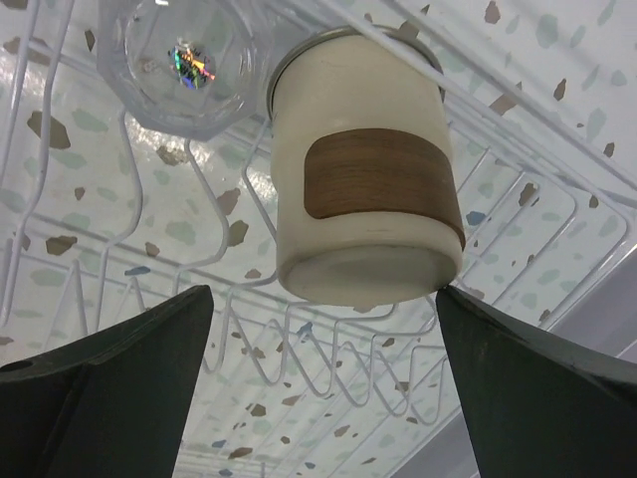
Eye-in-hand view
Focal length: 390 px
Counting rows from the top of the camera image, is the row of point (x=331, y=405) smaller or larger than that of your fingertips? The row number is larger for point (x=331, y=405).
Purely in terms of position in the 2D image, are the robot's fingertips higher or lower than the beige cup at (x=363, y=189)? In the 2D image, the robot's fingertips appear lower than the beige cup at (x=363, y=189).
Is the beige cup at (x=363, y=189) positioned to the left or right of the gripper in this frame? For the beige cup at (x=363, y=189), it's right.
